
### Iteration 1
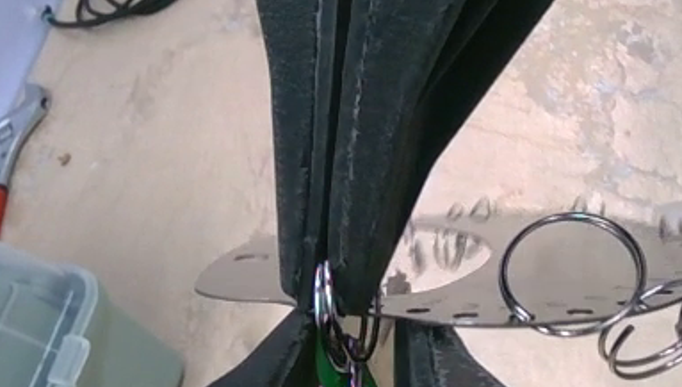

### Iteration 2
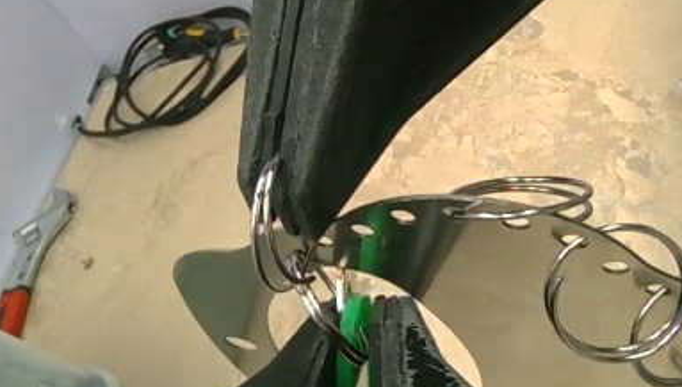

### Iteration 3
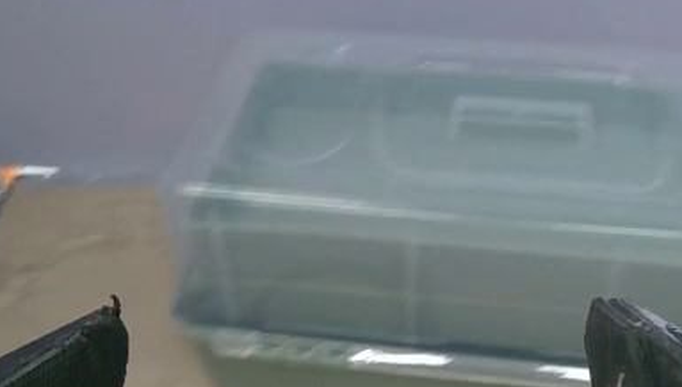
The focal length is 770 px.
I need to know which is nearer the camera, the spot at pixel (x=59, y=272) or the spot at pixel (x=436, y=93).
The spot at pixel (x=436, y=93).
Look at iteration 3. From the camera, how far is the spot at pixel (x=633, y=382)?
Roughly 117 millimeters.
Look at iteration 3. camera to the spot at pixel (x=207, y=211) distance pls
Roughly 437 millimeters.
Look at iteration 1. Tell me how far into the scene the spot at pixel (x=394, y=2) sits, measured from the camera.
Roughly 92 millimeters.
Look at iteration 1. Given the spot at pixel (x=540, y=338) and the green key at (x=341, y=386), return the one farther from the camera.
The spot at pixel (x=540, y=338).
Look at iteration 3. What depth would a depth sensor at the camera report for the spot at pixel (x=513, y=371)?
Roughly 445 millimeters.
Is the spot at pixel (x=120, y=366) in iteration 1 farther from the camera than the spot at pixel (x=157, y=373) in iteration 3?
No.
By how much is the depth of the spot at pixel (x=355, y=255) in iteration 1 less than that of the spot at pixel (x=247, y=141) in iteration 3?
343 millimeters.
